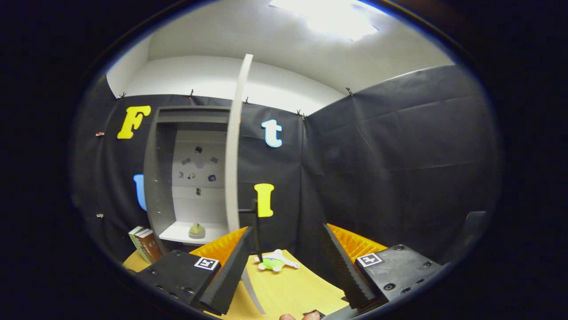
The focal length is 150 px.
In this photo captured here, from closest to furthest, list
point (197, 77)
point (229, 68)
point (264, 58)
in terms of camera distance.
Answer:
point (197, 77)
point (229, 68)
point (264, 58)

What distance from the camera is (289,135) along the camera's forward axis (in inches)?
51.72

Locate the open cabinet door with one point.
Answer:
(234, 151)

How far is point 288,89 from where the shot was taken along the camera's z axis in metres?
1.487

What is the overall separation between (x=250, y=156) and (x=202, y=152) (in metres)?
0.424

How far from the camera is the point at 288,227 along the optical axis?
3.886 feet

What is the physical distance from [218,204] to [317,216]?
2.444 ft

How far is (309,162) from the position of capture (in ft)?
4.074

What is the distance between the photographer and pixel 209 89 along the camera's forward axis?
996mm

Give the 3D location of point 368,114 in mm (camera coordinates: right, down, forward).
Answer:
(497, -361, 743)

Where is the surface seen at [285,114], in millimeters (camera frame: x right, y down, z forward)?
(-24, -577, 1336)

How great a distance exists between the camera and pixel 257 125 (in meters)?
1.168

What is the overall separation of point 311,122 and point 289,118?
22.3 centimetres

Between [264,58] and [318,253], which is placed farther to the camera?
[264,58]

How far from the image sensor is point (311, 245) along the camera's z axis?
3.495 ft

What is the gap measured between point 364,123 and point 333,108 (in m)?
0.368

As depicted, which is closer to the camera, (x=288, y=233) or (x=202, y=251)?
(x=202, y=251)

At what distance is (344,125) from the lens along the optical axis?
0.934 meters
